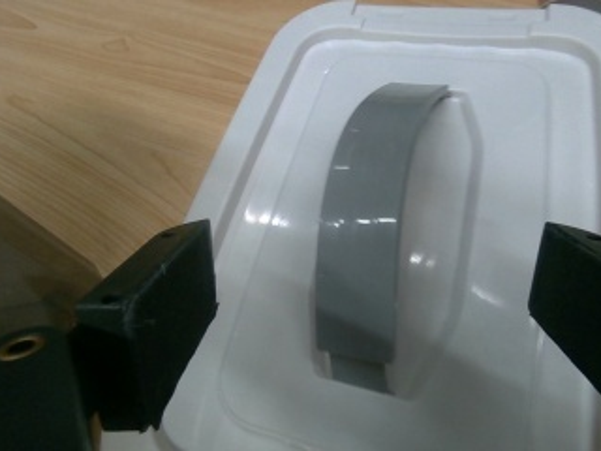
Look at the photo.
Between pixel [320, 203] and pixel [126, 410], the more distant from the lens is pixel [320, 203].
Between pixel [534, 404] and pixel [312, 166], the more distant from the lens is pixel [312, 166].
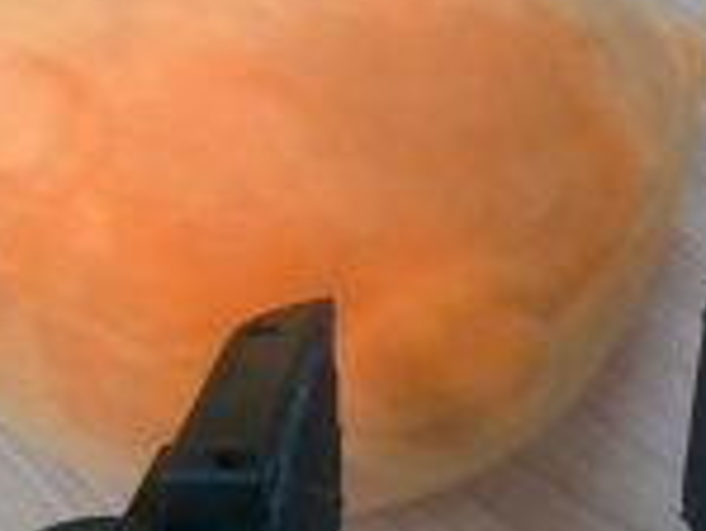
Between pixel [509, 277] and pixel [694, 338], the more distant from the lens is pixel [694, 338].
Between pixel [424, 500] and pixel [362, 234], the more distant from the lens is pixel [424, 500].
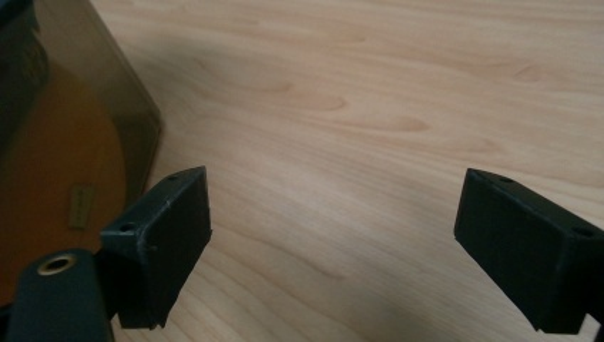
Between pixel [147, 175] and pixel [406, 227], the more distant from the lens is pixel [147, 175].
Between pixel [527, 16] and pixel [405, 174], the more distant from the lens is pixel [527, 16].
